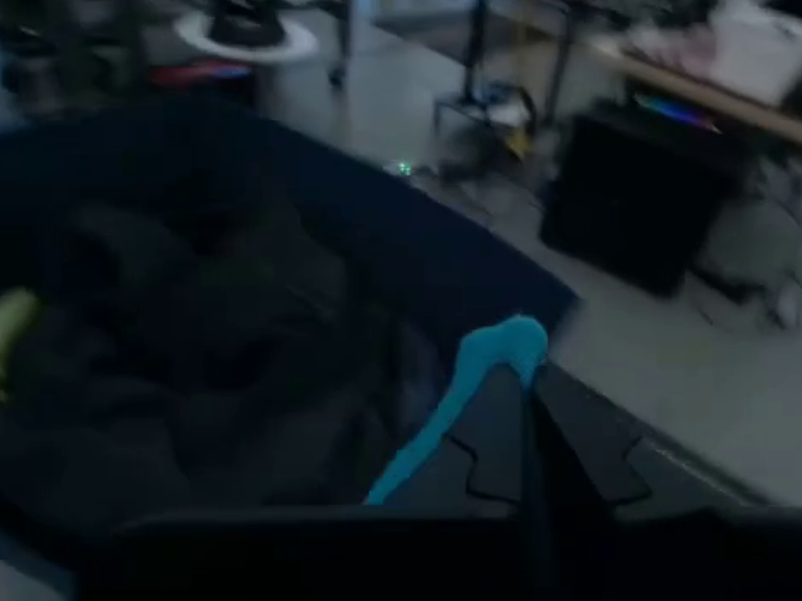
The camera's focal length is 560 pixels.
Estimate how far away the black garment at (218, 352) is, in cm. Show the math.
True span ≈ 23.5 cm
Edges: (75, 533), (310, 237)
Span in pixels = √((310 − 75)² + (533 − 237)²) = 378 px
Depth = focal length × true span ÷ span in pixels = 560 × 23.5 ÷ 378 = 34.8 cm
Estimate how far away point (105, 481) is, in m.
0.275
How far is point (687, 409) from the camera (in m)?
1.700
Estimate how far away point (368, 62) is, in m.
3.089
